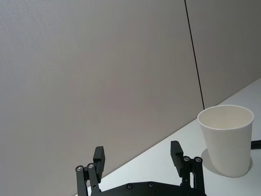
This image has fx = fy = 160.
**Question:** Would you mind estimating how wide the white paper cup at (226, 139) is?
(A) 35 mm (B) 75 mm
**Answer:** B

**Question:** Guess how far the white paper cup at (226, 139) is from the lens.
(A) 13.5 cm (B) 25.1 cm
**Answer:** B

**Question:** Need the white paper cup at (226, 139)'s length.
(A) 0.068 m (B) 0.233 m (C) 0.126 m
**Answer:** C

